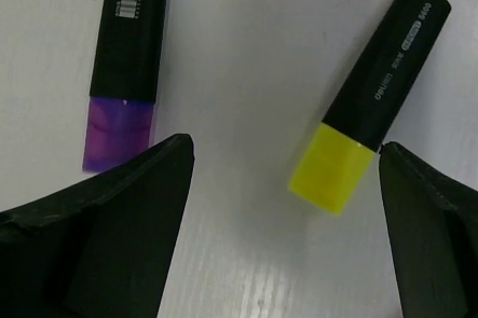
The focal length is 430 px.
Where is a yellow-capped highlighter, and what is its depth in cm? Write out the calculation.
Pixel: (362, 113)
Endpoints: (345, 82), (397, 112)
Size in pixels = sqrt((397 - 345)^2 + (112 - 82)^2) = 60 px
Real size ≈ 2.5 cm
Distance from the camera = focal length * real size / size in pixels = 430 * 2.5 / 60 = 17.9 cm
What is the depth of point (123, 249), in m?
0.10
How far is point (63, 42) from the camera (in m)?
0.19
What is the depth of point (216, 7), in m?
0.19
